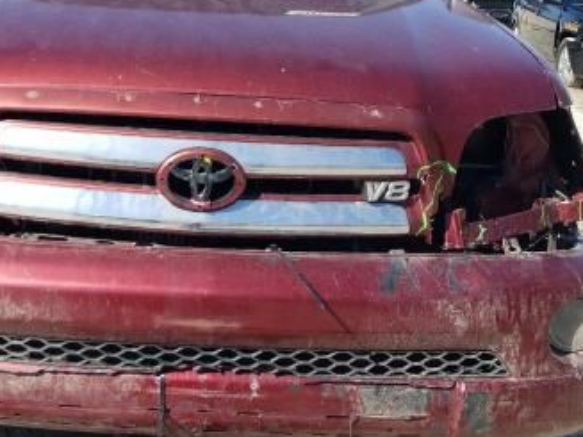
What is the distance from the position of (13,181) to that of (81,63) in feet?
1.04

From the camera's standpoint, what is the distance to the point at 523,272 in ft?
7.15

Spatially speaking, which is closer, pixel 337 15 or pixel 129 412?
pixel 129 412

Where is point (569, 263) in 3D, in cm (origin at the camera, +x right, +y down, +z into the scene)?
(66, 10, 225)

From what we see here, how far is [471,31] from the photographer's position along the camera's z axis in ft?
8.60

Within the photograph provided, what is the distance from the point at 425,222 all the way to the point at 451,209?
4.1 inches

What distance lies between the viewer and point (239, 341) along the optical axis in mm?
2017

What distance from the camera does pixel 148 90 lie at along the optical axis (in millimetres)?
2026

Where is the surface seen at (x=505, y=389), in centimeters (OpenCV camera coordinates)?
(49, 39, 219)

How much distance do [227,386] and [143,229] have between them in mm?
398

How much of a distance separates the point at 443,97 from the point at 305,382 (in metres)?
0.75

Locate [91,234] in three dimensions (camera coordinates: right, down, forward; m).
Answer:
(-0.47, 0.04, 2.09)

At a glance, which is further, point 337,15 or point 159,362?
point 337,15

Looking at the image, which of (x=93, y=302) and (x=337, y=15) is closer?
(x=93, y=302)

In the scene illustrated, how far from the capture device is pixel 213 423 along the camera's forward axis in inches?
81.5

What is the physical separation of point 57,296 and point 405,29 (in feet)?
3.96

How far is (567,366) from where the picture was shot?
7.43 feet

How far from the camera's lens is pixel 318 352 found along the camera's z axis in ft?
6.89

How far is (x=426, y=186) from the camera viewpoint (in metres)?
2.16

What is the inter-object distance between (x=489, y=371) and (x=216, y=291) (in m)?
0.70

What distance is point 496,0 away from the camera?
1836 centimetres
